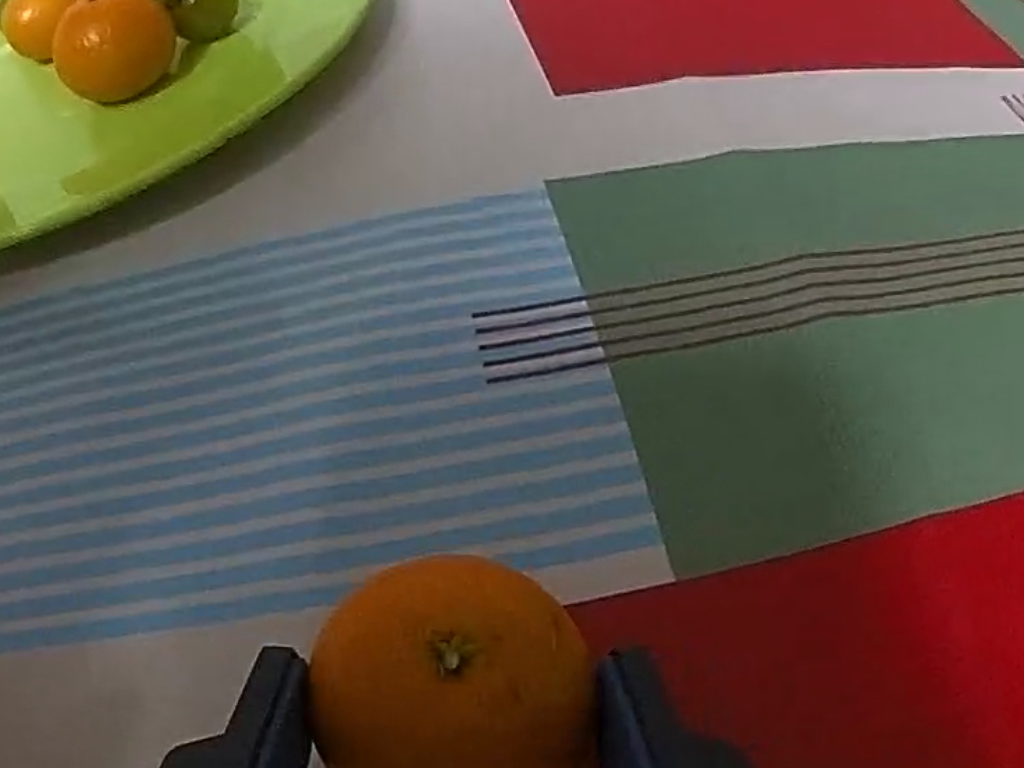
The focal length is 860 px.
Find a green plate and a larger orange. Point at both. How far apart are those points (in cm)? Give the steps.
Green plate: pixel (39, 162), depth ≈ 23.7 cm
Larger orange: pixel (450, 676), depth ≈ 10.6 cm
Offset across the image ≈ 17.4 cm
Depth offset = 23.7 - 10.6 = 13.1 cm
Straight-line distance = √(offset across the image² + depth offset²) = √(17.4² + 13.1²) = 21.8 cm
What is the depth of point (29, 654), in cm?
14.9
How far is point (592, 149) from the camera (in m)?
0.214
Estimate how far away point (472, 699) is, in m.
0.105
